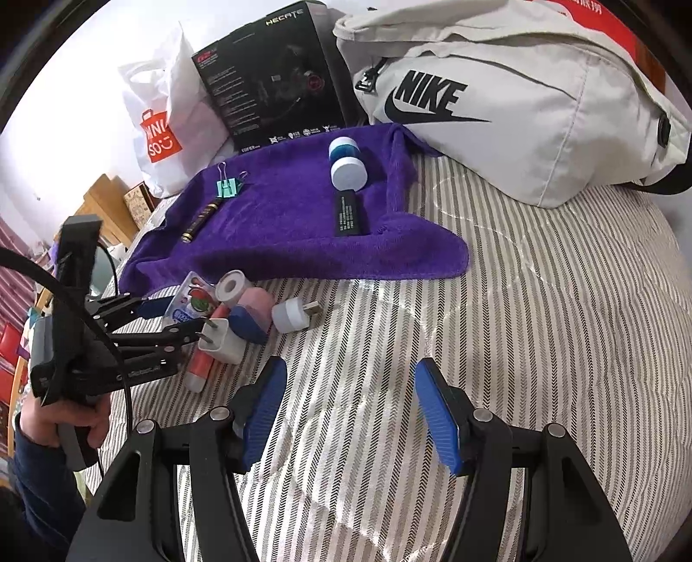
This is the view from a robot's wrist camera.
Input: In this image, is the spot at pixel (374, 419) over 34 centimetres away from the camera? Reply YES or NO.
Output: NO
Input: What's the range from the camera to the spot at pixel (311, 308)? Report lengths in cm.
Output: 18.7 centimetres
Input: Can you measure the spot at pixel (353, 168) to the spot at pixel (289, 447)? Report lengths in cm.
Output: 24.0 centimetres
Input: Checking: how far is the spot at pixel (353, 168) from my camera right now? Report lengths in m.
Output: 0.238 metres
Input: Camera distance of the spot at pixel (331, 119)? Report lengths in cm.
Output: 34.0 centimetres
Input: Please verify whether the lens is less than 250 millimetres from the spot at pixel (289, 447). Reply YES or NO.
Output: YES
